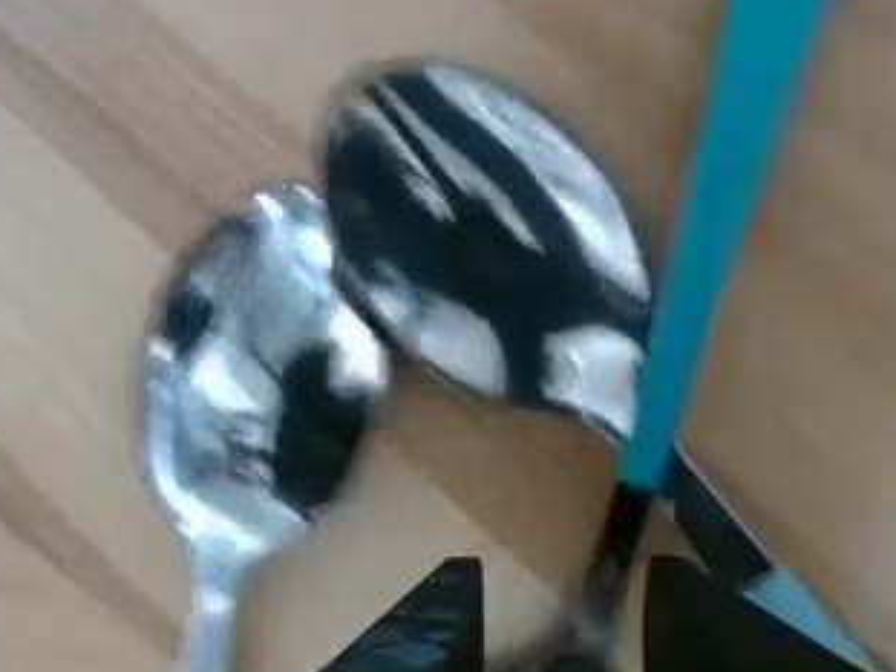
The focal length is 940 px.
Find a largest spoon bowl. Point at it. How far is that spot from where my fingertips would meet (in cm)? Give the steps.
Where the fingertips would meet: pixel (561, 613), depth ~ 11.0 cm
Largest spoon bowl: pixel (482, 226), depth ~ 10.0 cm
Forward = object depth - fingertip depth = 10.0 - 11.0 = -1.0 cm
Right of the fingertips ~ -0.9 cm
Down from the fingertips ~ -4.3 cm
Straight-line distance = sqrt(forward**2 + right**2 + down**2) = sqrt((-1.0)**2 + (-0.9)**2 + (-4.3)**2) = 4.5 cm
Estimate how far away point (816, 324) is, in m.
0.102
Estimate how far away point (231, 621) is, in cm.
12.4
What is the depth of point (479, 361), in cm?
10.5
